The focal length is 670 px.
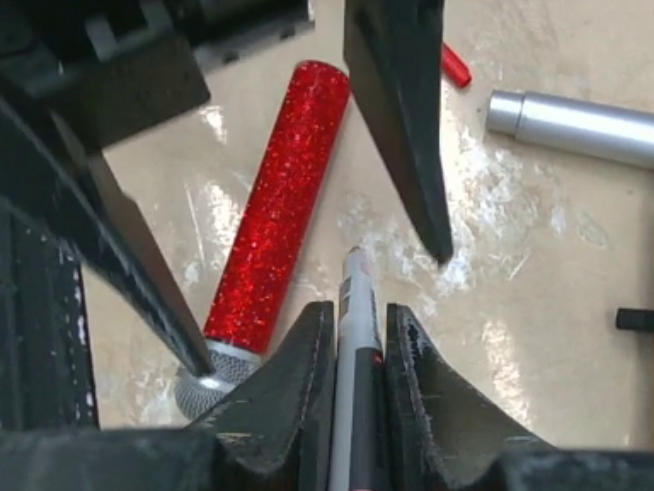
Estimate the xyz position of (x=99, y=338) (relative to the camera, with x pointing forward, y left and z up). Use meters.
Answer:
(0.441, 0.146, -0.060)

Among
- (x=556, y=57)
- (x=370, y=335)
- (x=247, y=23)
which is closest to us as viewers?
(x=370, y=335)

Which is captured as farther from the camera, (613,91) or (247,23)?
(613,91)

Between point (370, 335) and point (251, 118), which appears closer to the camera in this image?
point (370, 335)

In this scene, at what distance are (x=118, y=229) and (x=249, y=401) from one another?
3.69 inches

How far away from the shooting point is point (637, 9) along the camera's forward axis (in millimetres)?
439

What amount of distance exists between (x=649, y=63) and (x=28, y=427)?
1.524 ft

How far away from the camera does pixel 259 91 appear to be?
463mm

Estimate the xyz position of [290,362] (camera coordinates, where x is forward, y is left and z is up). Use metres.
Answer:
(0.109, 0.006, -0.019)

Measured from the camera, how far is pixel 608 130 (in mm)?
394

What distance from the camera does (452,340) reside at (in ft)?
1.34

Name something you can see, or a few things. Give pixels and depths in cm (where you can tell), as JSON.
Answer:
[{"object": "silver tube", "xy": [646, 133], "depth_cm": 38.9}, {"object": "white marker", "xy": [356, 329], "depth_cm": 14.3}, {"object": "small red cap", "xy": [453, 65]}]

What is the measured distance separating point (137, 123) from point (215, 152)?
0.28 meters

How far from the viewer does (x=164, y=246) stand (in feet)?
1.47

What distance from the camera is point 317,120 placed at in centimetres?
41.7

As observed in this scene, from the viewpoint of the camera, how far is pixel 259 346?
1.294ft

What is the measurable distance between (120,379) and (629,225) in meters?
0.34

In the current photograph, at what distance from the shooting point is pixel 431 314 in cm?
41.5
